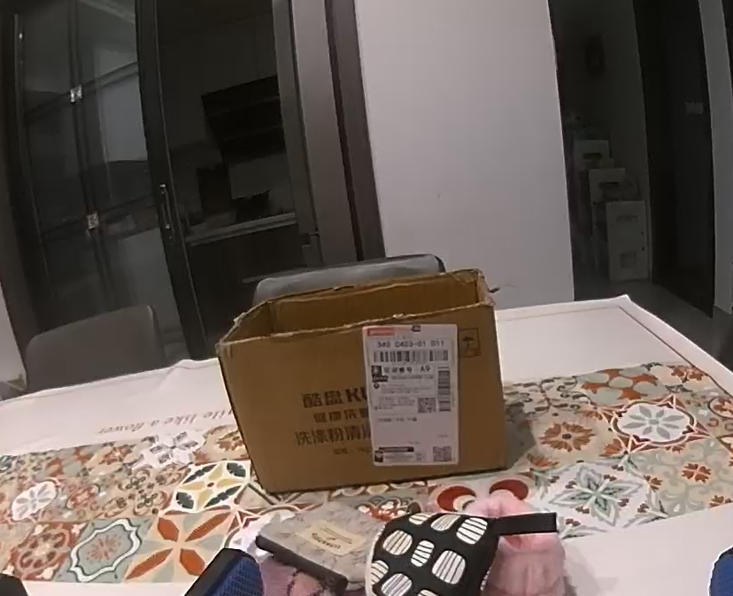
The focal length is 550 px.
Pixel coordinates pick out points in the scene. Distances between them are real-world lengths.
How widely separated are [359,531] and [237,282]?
3.542 m

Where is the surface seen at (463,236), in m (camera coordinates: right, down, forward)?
(0.296, -0.195, 1.681)

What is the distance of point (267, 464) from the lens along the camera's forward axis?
1.545 feet

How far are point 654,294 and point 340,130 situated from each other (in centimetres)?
249.4

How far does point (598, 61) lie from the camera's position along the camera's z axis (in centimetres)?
361.9

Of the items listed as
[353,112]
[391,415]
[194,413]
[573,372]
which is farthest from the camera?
[353,112]

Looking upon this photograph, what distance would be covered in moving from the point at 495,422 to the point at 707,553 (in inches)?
7.95

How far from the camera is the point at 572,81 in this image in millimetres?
3758

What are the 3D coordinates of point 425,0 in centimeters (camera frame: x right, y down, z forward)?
(13.0, -92.8, 151.3)

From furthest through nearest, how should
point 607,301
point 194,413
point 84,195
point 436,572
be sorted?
point 84,195 > point 607,301 > point 194,413 > point 436,572

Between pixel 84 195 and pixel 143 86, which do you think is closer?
pixel 143 86

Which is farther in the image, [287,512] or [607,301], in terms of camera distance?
[607,301]

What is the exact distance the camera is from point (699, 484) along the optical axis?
357 mm

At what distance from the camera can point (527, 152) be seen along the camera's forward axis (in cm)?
159.4

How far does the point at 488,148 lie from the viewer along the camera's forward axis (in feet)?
5.265

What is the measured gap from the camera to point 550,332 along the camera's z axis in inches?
29.94

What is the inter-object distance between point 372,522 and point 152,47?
189.6 cm

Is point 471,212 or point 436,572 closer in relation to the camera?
point 436,572

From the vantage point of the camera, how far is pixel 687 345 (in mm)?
614

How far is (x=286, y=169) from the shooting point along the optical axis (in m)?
3.818

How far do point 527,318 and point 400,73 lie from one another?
1.048 metres

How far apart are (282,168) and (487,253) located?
2.480m

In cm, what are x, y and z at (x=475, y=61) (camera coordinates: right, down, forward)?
(29.6, -73.3, 154.3)
